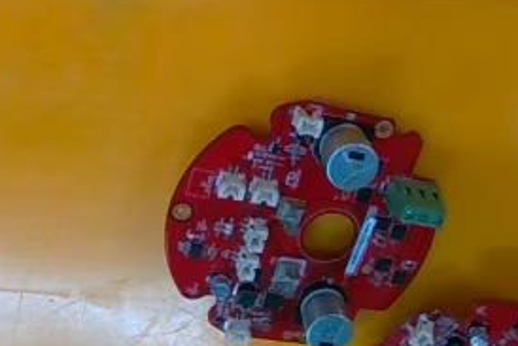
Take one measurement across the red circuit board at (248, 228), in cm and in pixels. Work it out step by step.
Actual size ≈ 7.4 cm
Opposite edges: (166, 240), (387, 209)
Apparent size = √((387 - 166)² + (240 - 209)²) = 223 px
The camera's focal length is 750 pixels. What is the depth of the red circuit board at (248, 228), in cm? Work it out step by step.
Depth = focal length · actual size / apparent size = 750 · 7.4 / 223 = 24.9 cm
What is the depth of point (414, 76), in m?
0.24
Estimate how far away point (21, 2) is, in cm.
22.4
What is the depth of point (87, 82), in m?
0.23
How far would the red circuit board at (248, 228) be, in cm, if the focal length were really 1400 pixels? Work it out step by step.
Depth = focal length · actual size / apparent size = 1400 · 7.4 / 223 = 46.5 cm
